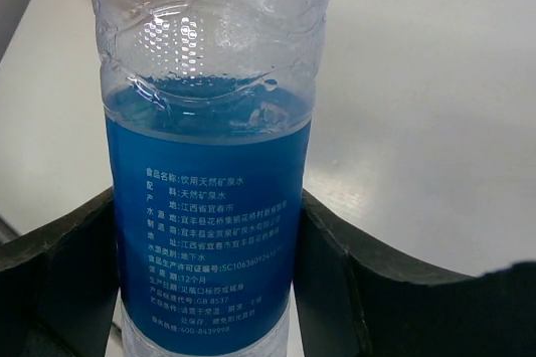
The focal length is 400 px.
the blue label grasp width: 5.0 centimetres
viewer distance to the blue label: 9.5 centimetres
